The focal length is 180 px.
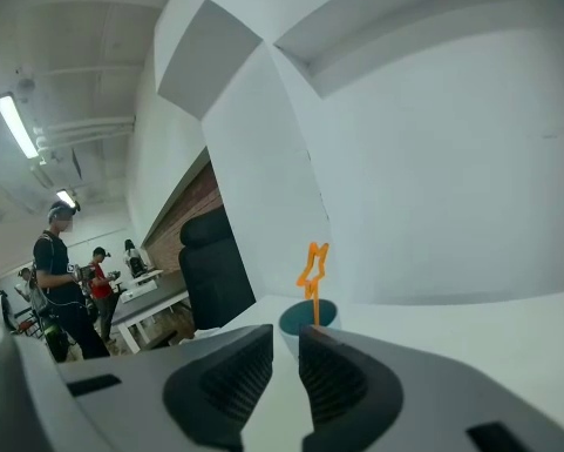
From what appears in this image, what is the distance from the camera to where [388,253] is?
46.7cm

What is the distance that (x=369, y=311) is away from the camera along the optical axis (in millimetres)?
331

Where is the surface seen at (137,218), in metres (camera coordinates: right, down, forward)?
(-2.833, -0.181, 2.929)

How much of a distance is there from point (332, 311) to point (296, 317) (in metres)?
0.053

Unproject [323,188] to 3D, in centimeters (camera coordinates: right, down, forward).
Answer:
(9.1, -8.4, 38.5)

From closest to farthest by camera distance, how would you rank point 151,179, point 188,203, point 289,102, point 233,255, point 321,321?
point 321,321 → point 289,102 → point 233,255 → point 188,203 → point 151,179

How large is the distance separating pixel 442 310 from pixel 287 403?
0.315m

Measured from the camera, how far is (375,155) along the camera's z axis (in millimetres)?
436

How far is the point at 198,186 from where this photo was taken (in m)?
1.164

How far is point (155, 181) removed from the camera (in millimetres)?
1450

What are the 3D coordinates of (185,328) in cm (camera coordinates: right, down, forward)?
(-125.2, 130.1, 190.5)

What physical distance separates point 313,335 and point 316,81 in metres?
0.663

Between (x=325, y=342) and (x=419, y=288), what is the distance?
1.724 feet

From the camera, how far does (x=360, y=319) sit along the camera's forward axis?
316mm

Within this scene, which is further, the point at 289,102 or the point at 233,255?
the point at 233,255

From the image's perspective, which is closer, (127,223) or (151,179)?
(151,179)

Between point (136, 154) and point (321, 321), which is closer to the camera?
point (321, 321)

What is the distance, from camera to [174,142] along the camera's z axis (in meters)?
0.992

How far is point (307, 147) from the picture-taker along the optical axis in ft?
1.229

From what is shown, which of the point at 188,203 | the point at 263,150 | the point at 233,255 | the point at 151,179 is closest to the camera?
the point at 263,150

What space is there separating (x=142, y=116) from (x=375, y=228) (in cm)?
237.2

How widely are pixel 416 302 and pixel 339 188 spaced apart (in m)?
0.415

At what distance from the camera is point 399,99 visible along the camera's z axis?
354 millimetres
